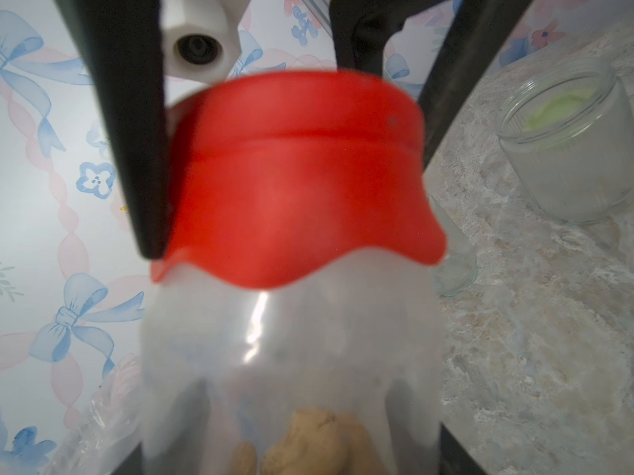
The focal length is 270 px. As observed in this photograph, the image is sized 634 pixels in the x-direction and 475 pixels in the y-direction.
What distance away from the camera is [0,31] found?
0.387m

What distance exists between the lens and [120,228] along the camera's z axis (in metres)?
0.463

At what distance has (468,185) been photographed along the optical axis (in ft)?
1.408

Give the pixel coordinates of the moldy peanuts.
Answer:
[311, 435]

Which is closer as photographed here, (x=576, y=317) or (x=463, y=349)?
(x=576, y=317)

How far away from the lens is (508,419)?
24.9 cm

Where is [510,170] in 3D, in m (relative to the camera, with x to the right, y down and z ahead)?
(0.267, -0.087, 0.390)

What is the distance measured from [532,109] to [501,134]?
0.107ft

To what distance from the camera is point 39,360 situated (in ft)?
1.325

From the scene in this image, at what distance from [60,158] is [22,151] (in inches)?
1.86

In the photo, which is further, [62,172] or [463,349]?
[62,172]

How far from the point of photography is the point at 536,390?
0.247 meters

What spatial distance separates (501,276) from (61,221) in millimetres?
656

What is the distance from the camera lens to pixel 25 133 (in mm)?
401

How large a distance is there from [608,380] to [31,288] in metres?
0.718

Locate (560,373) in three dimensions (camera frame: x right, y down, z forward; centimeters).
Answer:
(20.9, 11.0, 24.3)

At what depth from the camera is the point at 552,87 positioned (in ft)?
0.844

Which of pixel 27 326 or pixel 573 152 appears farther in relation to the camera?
pixel 27 326
